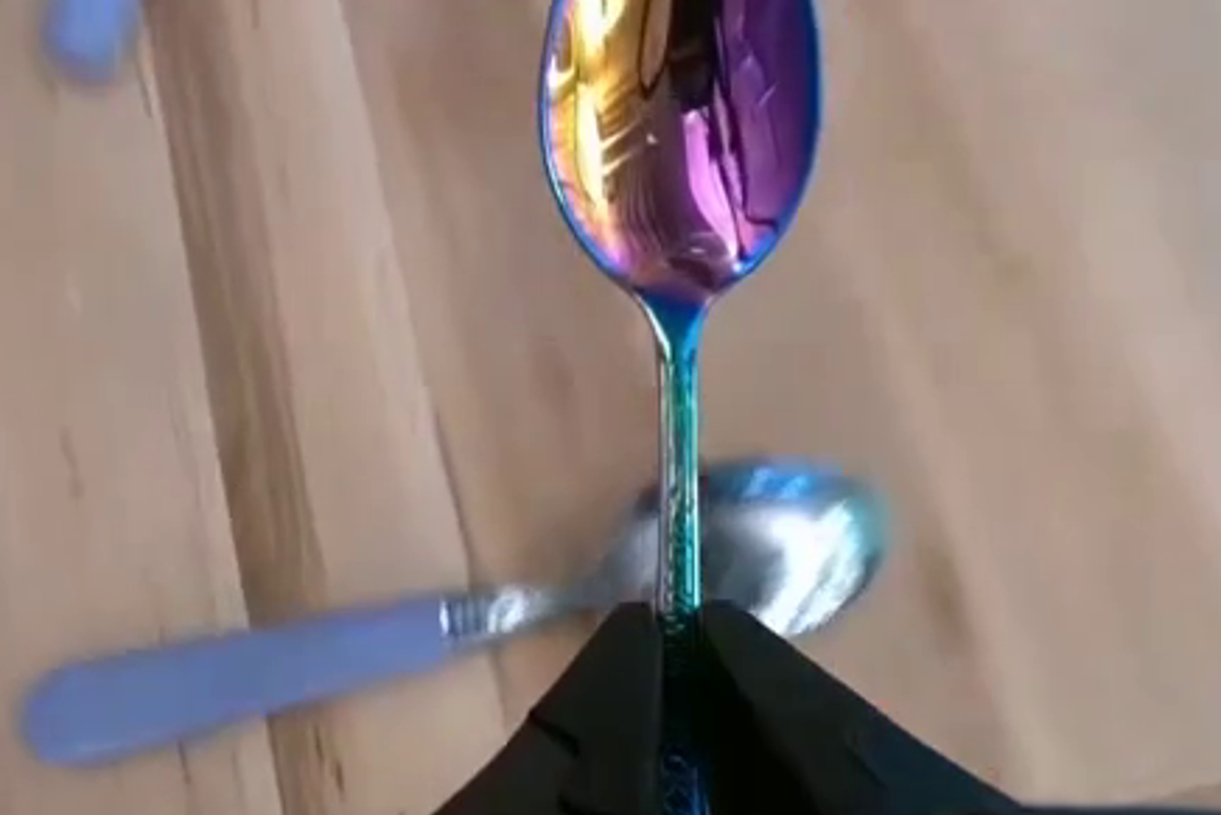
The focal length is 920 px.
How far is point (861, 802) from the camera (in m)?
0.061
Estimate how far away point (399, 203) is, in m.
0.192
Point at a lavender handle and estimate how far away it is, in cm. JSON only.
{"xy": [130, 701], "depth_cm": 17.0}
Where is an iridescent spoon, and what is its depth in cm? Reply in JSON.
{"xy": [681, 68], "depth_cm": 10.6}
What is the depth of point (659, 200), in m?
0.108
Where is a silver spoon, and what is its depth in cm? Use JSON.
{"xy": [793, 519], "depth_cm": 16.9}
